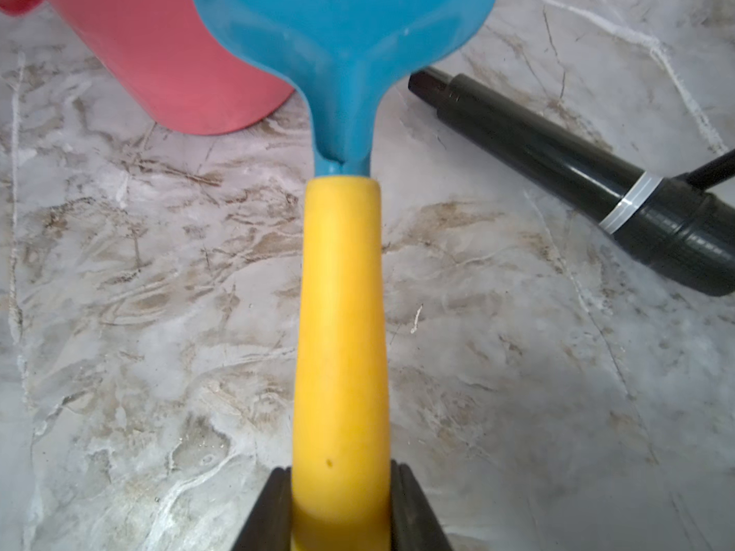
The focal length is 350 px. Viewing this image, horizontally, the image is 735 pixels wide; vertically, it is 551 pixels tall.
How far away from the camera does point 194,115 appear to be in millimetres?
259

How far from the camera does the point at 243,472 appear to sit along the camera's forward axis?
196mm

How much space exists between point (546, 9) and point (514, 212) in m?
0.194

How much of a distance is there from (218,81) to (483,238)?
20.8 cm

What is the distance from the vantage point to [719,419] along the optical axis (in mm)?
202

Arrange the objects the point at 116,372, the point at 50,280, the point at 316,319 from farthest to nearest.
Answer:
the point at 50,280 > the point at 116,372 > the point at 316,319

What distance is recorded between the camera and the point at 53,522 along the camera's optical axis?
0.615ft

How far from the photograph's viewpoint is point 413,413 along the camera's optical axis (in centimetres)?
20.5

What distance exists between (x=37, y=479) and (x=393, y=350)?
0.763 ft

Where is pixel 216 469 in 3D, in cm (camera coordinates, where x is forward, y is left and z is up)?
(19.6, 9.0, -10.7)

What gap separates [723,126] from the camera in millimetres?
270

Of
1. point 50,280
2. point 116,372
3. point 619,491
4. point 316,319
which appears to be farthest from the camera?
point 50,280

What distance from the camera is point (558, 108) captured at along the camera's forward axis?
0.282 meters

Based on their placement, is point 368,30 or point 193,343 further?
point 193,343

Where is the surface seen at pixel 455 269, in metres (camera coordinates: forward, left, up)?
(0.237, -0.057, 0.004)

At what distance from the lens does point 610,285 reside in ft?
0.757

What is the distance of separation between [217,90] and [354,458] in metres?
0.255

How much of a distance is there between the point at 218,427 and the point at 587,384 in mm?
220

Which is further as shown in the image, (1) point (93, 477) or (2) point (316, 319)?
(1) point (93, 477)

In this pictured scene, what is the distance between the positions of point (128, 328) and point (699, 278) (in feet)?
1.146

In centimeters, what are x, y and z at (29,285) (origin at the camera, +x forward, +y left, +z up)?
(24.2, 25.5, -0.7)

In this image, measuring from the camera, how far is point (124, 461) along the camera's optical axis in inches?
7.82
